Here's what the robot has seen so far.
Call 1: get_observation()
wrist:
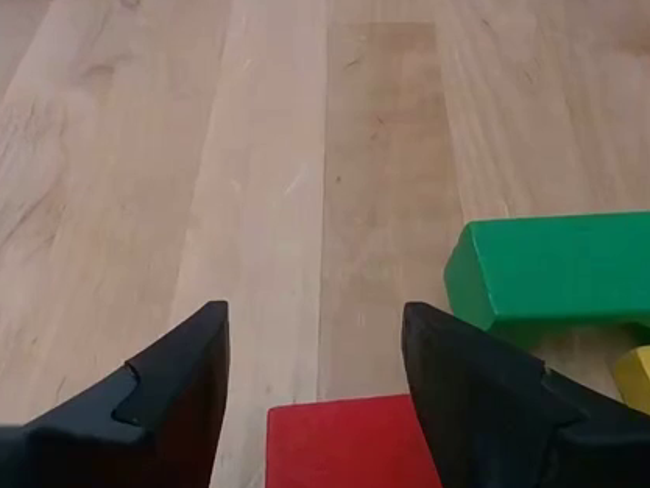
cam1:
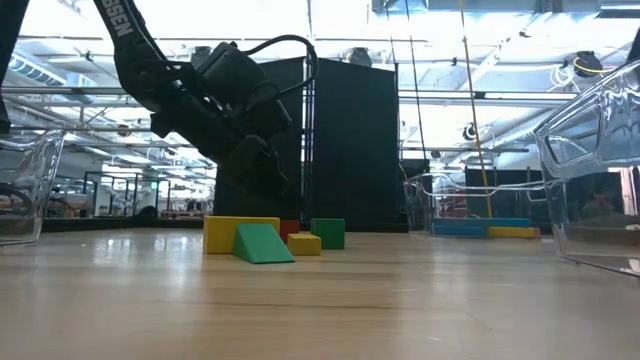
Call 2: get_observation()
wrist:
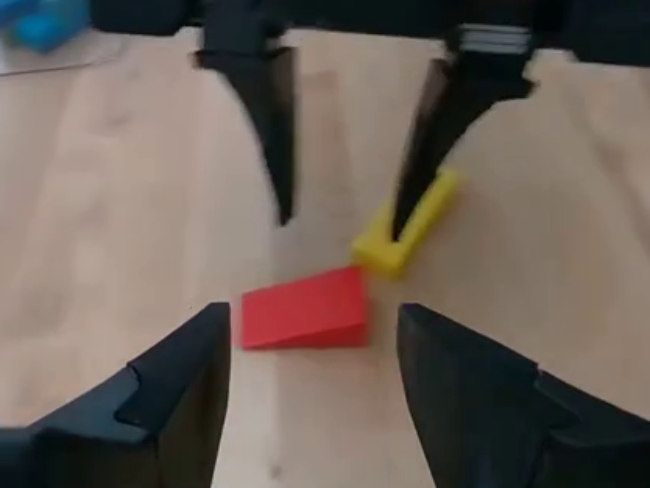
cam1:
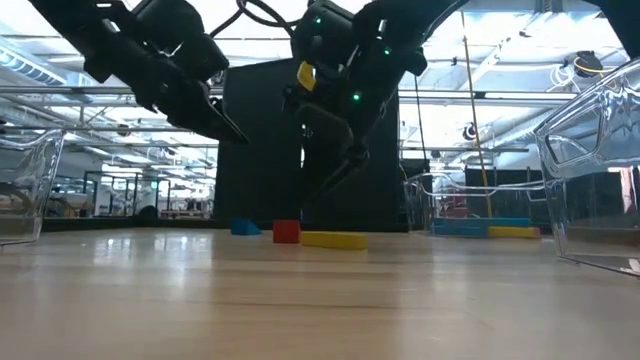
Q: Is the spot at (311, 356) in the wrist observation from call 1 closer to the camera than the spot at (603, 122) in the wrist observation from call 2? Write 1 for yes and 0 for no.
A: 1
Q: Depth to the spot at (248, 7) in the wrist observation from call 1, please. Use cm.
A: 24.0
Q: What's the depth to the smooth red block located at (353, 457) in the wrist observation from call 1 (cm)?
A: 12.4
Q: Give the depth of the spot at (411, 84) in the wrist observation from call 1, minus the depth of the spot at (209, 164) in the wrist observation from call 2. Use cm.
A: -8.9
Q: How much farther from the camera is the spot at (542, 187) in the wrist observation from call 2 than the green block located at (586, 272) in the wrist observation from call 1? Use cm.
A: 15.5
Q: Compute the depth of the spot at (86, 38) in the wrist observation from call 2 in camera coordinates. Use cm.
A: 38.0
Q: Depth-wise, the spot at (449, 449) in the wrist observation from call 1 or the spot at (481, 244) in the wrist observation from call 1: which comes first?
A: spot at (449, 449) in the wrist observation from call 1
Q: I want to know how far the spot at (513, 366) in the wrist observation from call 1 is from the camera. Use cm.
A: 7.7
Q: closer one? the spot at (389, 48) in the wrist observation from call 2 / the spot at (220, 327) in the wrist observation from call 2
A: spot at (220, 327) in the wrist observation from call 2
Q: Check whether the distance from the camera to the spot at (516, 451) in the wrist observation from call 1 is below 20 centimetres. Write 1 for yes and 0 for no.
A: 1
